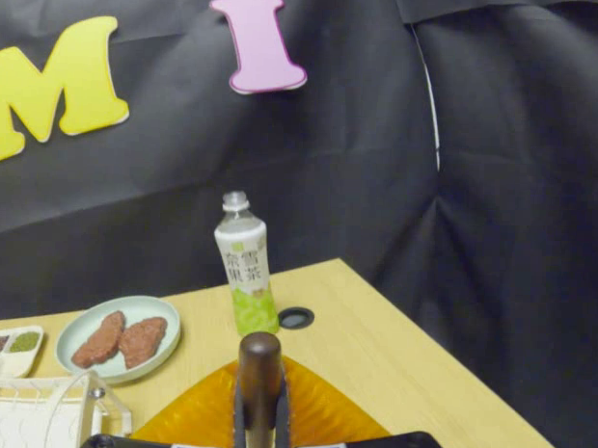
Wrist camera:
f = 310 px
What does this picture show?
A view from a gripper over a light wooden table with a bottled drink, a plate holding two brown pieces that look like meat, and a white rack, in front of a black backdrop with colourful letters.
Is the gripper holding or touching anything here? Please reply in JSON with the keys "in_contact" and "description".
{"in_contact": true, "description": "a dark brown, rounded upright object, possibly a handle"}
Estimate how far from the lens the spot at pixel (102, 228) is. (Unit: mm)
about 541 mm
Is the light wooden table at (407, 368) at less than 500 mm from the camera? (Y/N)
Y
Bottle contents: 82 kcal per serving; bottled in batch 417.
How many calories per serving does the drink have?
The drink has 82 kcal per serving.
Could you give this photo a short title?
Tabletop with drink and plated food
